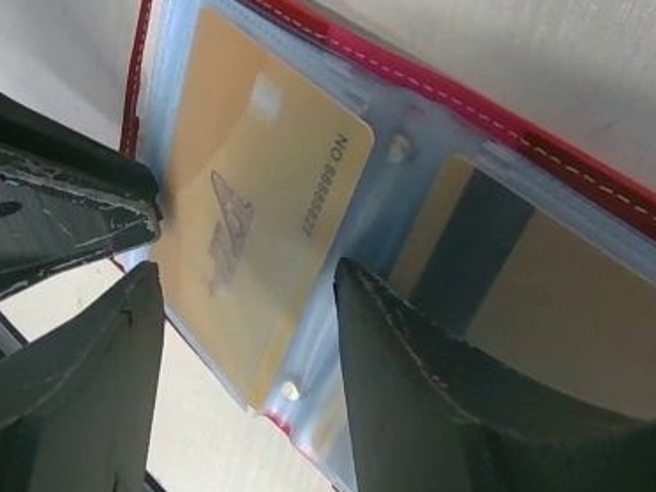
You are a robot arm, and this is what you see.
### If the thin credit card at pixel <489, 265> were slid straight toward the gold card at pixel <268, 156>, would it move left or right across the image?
left

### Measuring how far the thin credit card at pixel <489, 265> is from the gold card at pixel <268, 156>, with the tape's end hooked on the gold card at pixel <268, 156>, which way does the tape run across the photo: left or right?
right

